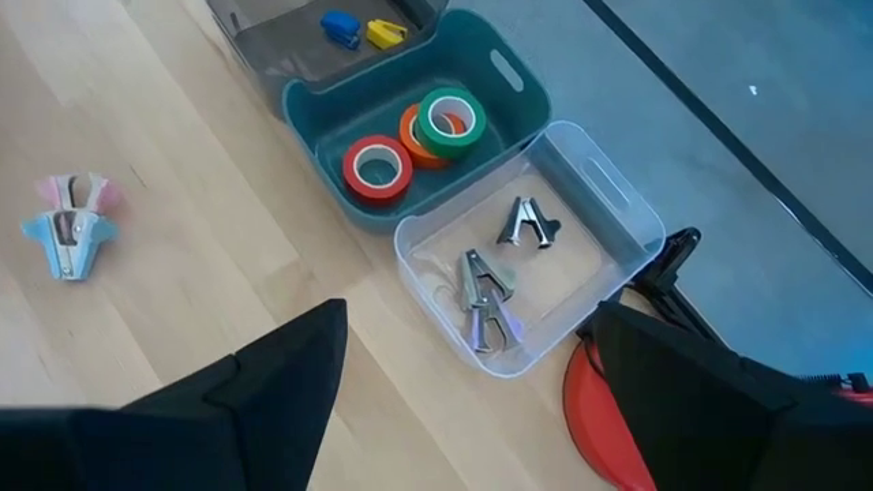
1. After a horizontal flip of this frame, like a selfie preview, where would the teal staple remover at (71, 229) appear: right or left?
right
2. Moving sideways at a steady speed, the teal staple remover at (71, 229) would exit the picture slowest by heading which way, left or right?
right
